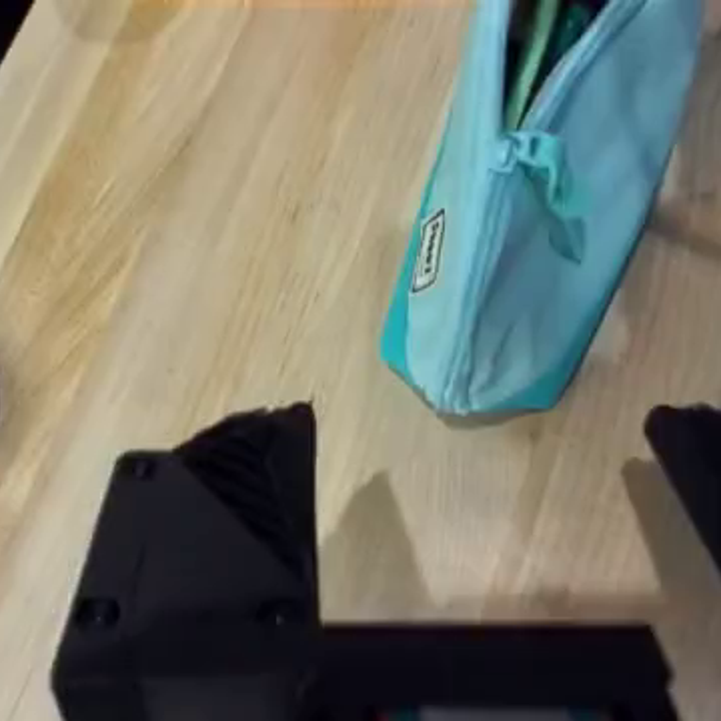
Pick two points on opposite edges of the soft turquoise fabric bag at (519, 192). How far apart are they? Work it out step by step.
Real span ≈ 8.2 cm
Opposite edges: (434, 168), (641, 227)
Apparent span = √((641 - 434)² + (227 - 168)²) = 215 px
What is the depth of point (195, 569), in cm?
13.2
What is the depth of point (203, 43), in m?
0.433
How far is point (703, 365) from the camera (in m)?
0.282
